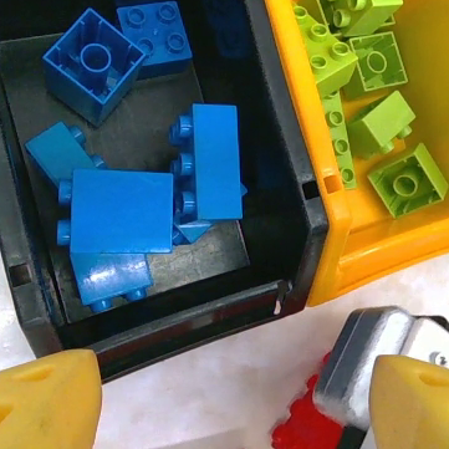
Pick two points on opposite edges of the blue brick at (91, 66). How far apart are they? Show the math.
Real size: about 4.2 cm
Opposite edges: (63, 101), (119, 32)
Size in pixels = sqrt((119 - 63)^2 + (101 - 32)^2) = 89 px
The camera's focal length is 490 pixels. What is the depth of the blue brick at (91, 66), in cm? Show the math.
Depth = focal length * real size / size in pixels = 490 * 4.2 / 89 = 23.1 cm
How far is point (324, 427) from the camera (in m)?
0.237
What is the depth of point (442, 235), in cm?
26.3
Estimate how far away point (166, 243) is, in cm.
18.9
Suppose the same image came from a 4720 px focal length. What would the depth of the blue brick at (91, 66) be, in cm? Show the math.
Depth = focal length * real size / size in pixels = 4720 * 4.2 / 89 = 222.7 cm
